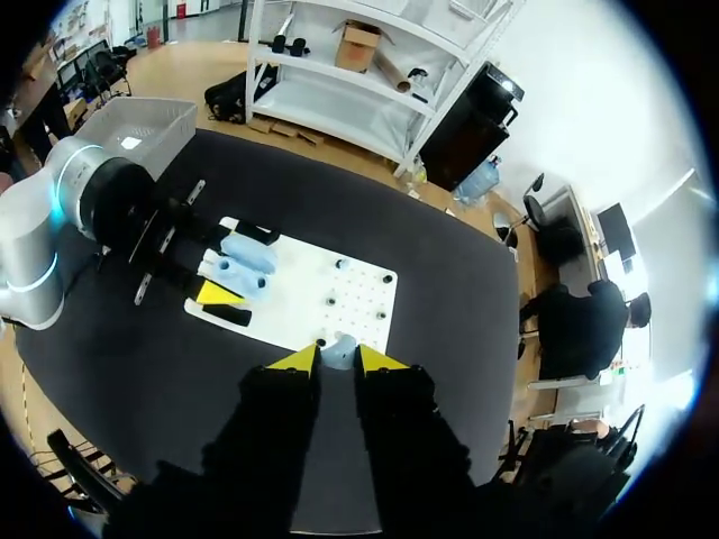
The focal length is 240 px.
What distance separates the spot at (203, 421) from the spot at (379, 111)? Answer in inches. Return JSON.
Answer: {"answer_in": 78.0}
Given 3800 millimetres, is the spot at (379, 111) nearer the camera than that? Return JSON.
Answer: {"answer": true}
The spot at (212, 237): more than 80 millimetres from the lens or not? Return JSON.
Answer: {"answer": true}
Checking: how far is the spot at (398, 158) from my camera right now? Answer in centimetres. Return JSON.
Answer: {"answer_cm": 143.0}
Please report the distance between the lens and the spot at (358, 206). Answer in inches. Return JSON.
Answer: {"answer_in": 16.7}
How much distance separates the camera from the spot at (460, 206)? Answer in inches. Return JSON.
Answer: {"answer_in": 64.8}
